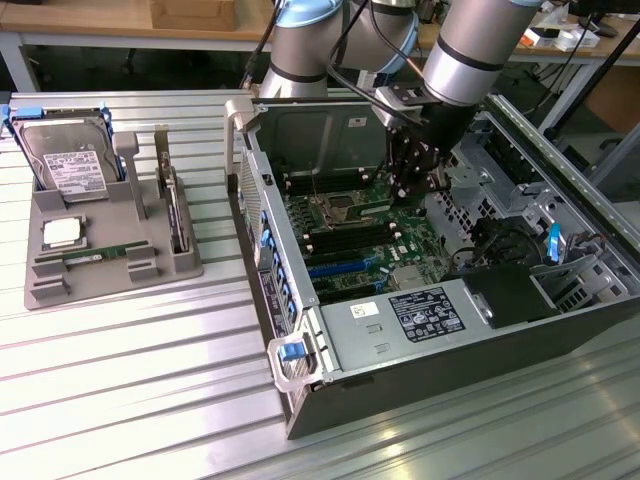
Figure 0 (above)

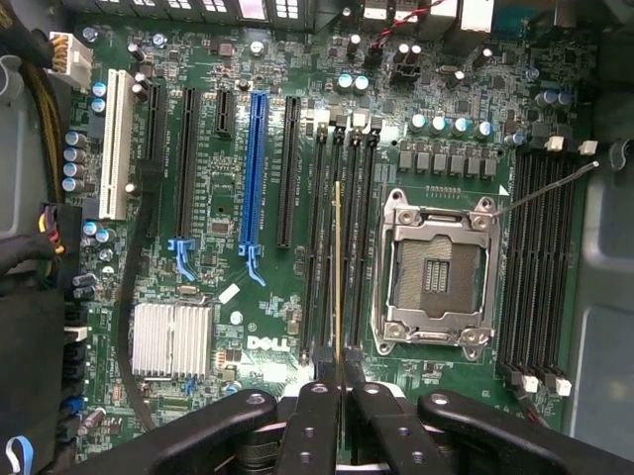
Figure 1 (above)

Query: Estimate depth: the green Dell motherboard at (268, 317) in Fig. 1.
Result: 24.2 cm
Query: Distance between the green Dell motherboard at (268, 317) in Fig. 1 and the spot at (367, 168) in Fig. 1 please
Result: 10.9 cm
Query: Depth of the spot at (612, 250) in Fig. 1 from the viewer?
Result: 22.6 cm
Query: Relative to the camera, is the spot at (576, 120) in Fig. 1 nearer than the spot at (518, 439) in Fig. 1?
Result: Nope
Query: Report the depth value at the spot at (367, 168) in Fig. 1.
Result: 23.7 cm
